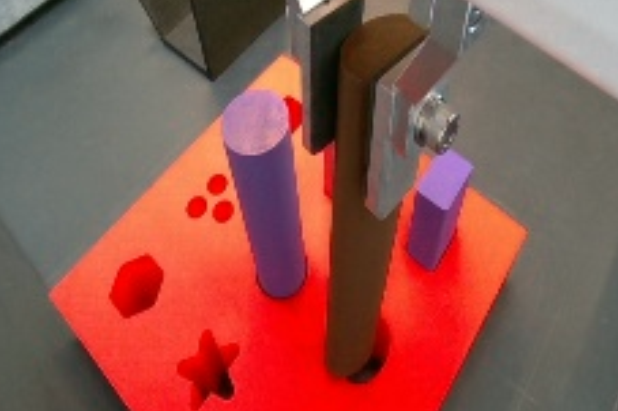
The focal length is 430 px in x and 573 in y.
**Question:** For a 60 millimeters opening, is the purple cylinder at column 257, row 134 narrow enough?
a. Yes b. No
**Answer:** a

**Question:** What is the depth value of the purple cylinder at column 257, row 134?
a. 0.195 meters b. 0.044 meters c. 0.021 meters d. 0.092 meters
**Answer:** a

